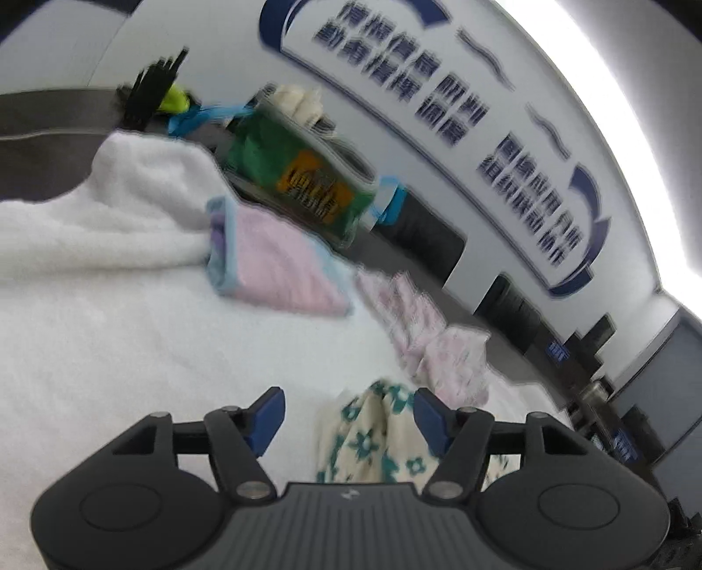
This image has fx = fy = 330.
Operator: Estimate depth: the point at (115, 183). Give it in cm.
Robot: The camera is 20.0 centimetres from the point at (115, 183).
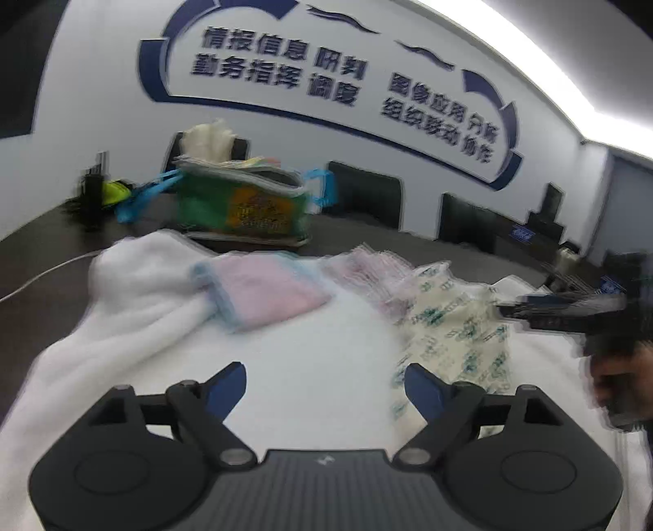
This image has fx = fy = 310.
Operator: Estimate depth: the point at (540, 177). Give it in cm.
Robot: The camera is 296.7 centimetres from the point at (540, 177).
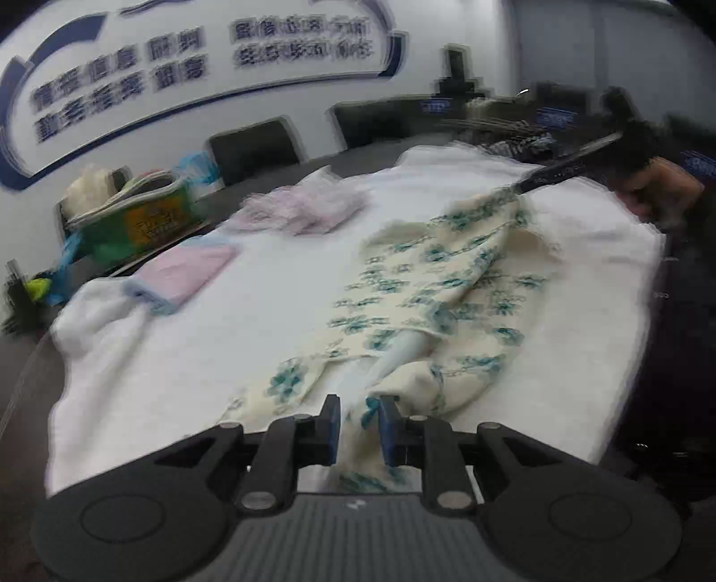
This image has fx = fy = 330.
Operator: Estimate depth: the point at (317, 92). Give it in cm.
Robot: The camera is 243.5 centimetres from the point at (317, 92).
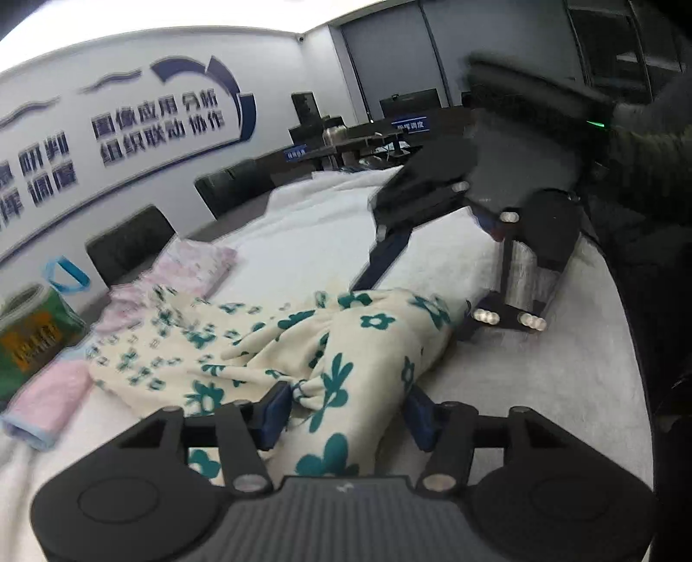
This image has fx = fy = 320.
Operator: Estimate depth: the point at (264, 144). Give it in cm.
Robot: The camera is 318.0 centimetres from the point at (264, 144).
